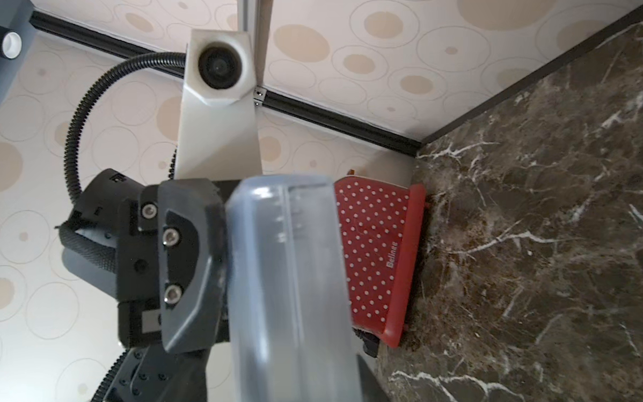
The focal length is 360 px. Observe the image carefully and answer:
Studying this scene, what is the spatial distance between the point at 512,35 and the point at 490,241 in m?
0.261

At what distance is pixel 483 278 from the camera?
0.520 meters

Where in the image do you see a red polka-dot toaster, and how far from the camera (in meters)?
[378,261], 0.671 meters

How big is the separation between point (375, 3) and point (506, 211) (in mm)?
316

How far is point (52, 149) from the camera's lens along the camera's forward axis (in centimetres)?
72.2

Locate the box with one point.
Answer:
(289, 322)

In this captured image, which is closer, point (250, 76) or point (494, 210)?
point (250, 76)

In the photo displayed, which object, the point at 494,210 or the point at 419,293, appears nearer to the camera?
the point at 494,210

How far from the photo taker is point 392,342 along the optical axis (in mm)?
657

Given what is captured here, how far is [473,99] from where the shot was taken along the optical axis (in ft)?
2.189

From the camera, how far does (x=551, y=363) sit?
39.6 cm

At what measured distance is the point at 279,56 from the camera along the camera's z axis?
68.0 centimetres

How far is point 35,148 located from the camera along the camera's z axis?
71.4 centimetres

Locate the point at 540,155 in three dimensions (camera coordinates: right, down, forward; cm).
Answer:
(26.1, -5.4, 47.9)

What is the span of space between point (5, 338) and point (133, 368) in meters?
0.670

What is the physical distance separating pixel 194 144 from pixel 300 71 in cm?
57.9

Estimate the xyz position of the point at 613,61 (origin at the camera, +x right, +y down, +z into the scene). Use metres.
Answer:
(0.300, -0.138, 0.411)

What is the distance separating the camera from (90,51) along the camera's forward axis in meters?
0.767

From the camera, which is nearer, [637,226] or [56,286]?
[637,226]
